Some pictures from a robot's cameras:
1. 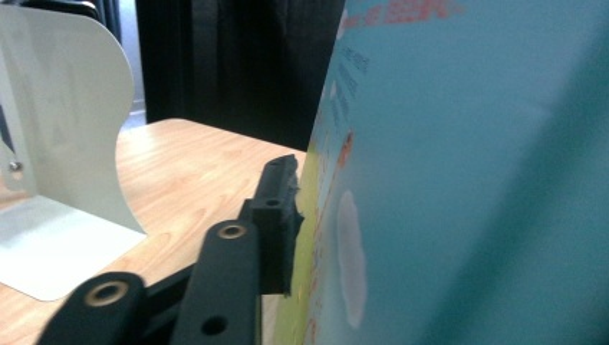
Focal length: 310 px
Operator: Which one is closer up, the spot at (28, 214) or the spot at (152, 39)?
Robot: the spot at (28, 214)
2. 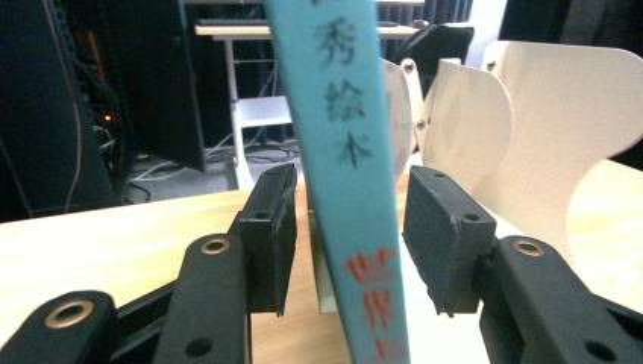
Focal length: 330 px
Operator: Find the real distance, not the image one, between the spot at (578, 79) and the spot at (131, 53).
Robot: around 67.3 inches
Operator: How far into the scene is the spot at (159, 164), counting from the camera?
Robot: around 73.4 inches
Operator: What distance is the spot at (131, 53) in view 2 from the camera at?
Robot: around 58.7 inches
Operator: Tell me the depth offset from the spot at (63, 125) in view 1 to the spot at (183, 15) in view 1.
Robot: around 38.5 inches
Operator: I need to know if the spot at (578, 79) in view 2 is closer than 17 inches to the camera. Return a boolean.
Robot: true
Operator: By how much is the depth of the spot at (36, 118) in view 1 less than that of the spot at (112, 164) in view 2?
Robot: 45.6 inches
